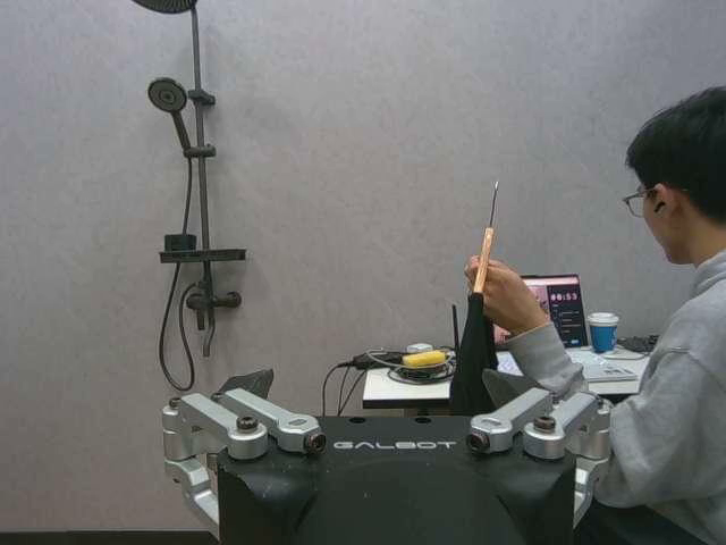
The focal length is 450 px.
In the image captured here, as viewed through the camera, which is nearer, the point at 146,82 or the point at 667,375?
the point at 667,375

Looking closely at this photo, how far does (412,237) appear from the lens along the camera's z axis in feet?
5.135

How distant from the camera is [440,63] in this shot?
152.1 cm

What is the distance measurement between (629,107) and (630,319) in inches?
28.38

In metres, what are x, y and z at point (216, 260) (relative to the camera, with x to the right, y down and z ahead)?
(-0.483, -0.051, 1.503)

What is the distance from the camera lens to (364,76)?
1.544 m

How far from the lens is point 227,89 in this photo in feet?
5.195

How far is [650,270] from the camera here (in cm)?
151.0

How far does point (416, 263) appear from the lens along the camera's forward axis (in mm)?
1570

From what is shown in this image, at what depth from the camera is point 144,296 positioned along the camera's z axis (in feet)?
5.410

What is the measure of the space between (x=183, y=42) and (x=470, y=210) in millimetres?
1192

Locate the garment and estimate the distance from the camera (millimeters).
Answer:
(473, 358), 578 millimeters

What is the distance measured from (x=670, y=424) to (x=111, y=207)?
69.25 inches

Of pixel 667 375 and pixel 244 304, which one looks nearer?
pixel 667 375

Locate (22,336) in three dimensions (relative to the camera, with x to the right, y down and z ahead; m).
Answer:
(-1.300, 0.235, 1.699)

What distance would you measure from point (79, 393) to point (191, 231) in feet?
2.533

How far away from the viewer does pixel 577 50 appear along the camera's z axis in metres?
1.484

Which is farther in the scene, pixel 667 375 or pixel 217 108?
pixel 217 108
